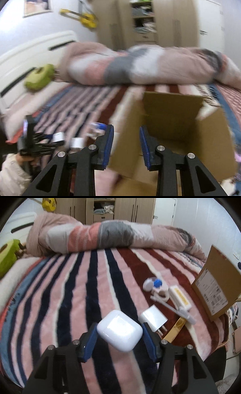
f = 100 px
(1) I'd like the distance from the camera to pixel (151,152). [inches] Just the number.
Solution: 2.8
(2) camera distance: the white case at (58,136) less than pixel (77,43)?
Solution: yes
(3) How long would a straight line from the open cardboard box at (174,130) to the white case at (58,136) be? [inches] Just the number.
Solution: 14.7
